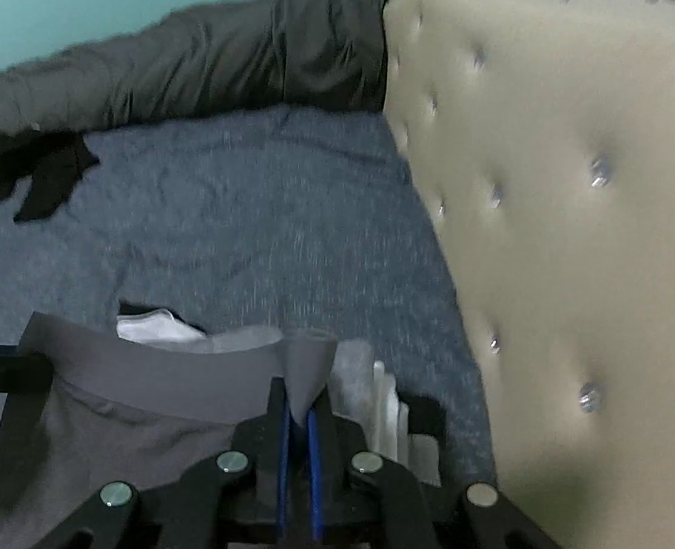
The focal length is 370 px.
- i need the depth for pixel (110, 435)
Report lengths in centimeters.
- 11.9 cm
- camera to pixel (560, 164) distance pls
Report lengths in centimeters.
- 20.8 cm
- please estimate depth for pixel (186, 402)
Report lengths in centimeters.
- 12.0 cm
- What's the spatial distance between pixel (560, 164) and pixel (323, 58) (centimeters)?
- 51.3 cm
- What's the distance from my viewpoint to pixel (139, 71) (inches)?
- 24.6 in
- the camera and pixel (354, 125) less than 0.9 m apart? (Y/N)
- Y
